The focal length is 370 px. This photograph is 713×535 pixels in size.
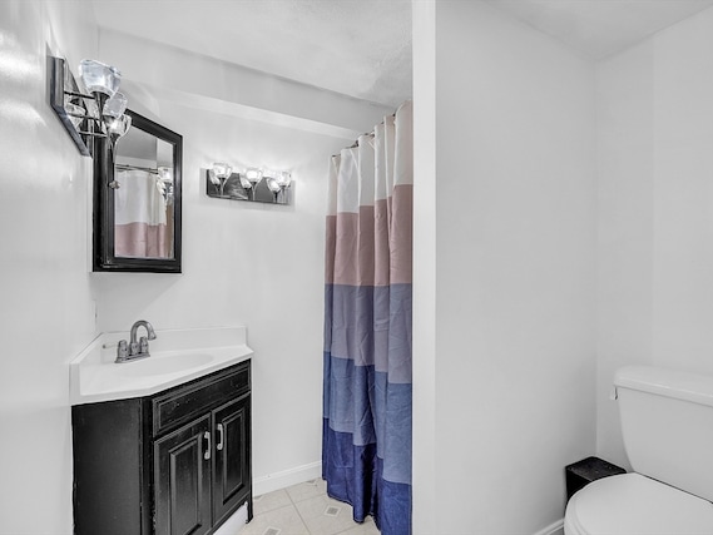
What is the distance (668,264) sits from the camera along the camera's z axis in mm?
1616

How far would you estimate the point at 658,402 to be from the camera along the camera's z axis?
4.71ft

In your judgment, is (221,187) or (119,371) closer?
(119,371)

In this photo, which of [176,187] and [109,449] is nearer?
[109,449]

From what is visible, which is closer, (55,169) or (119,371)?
(55,169)

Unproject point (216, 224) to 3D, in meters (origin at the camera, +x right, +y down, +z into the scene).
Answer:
(-0.84, -0.26, 2.23)

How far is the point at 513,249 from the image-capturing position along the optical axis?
5.19ft

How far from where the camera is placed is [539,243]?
1671 mm

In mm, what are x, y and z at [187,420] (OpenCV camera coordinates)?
(-723, 656, 1601)

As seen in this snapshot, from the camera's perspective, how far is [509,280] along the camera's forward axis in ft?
5.16

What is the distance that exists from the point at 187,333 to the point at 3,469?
1.47 meters

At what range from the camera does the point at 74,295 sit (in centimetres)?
134

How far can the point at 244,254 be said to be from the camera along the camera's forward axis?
231 centimetres

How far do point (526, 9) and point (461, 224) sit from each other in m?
1.00

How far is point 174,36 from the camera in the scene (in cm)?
194

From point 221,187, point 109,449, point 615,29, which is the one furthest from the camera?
point 221,187

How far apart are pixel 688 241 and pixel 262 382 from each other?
236 cm

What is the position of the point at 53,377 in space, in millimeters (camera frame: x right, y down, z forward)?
(-841, 306, 1051)

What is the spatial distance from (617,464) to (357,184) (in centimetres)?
202

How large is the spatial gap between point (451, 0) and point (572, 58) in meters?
0.81

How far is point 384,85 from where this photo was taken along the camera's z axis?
7.75ft

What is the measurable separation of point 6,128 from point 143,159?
130cm

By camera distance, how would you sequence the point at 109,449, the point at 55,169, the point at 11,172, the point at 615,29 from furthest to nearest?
1. the point at 615,29
2. the point at 109,449
3. the point at 55,169
4. the point at 11,172
